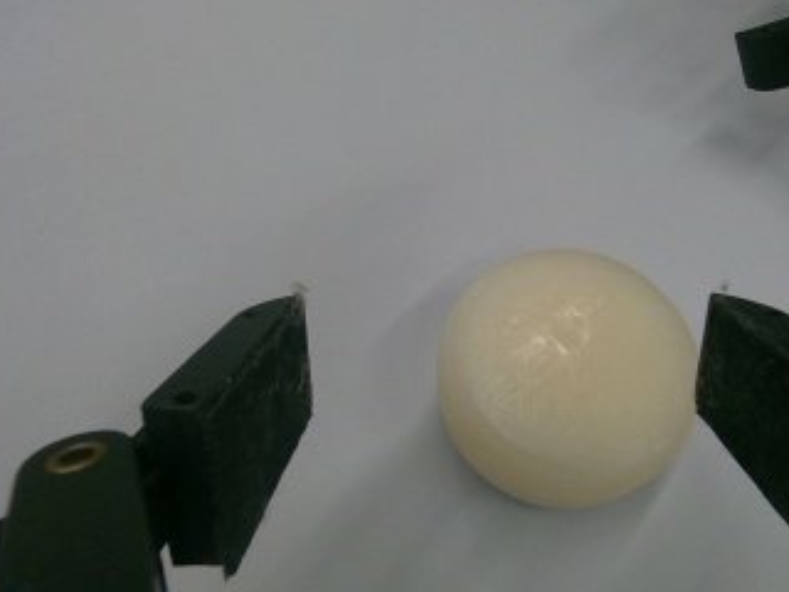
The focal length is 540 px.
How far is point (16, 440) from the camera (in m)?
0.150
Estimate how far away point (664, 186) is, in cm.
20.9
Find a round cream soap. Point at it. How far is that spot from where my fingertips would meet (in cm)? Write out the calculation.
Where the fingertips would meet: pixel (494, 331), depth ~ 11.4 cm
Round cream soap: pixel (565, 353), depth ~ 12.8 cm
Ahead = object depth - fingertip depth = 12.8 - 11.4 = 1.4 cm
Right of the fingertips ~ 1.8 cm
Down from the fingertips ~ 0.6 cm
Distance = sqrt(ahead**2 + right**2 + down**2) = sqrt(1.4**2 + 1.8**2 + 0.6**2) = 2.4 cm
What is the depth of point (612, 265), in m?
0.147
